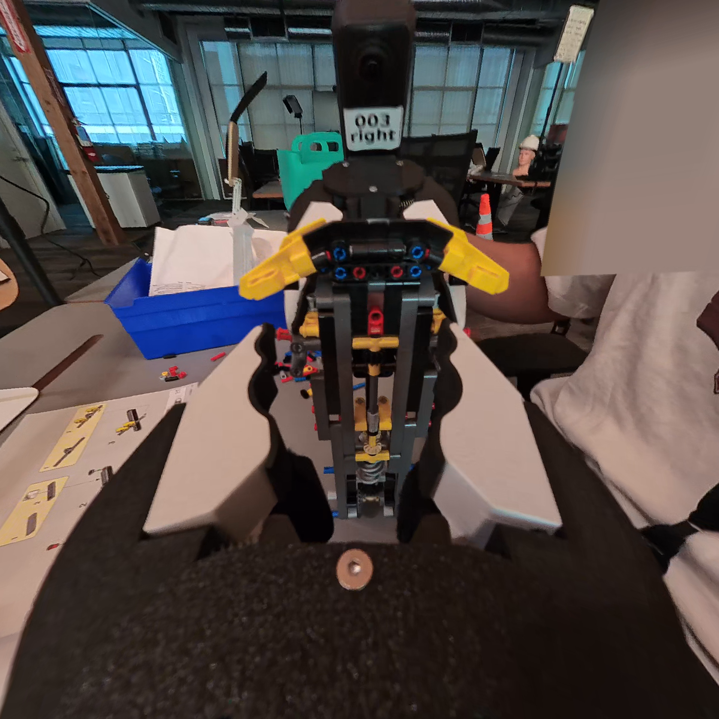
Estimate the real-world distance between the partly built lego chassis at [372, 369] and the blue bin at [187, 323]. Answer in inches. Roughly is fine.
Answer: Just about 16 in.
What depth does the camera see the point at [255, 376] at, in inches? Roughly is fine.
Answer: Somewhere near 4 in.
Less than 6 in between the lens and the point at [715, 416]? Answer yes or no.
Answer: No
camera to the point at [339, 190] distance pls
Answer in inches. Roughly is fine.
Answer: That's 8 in.
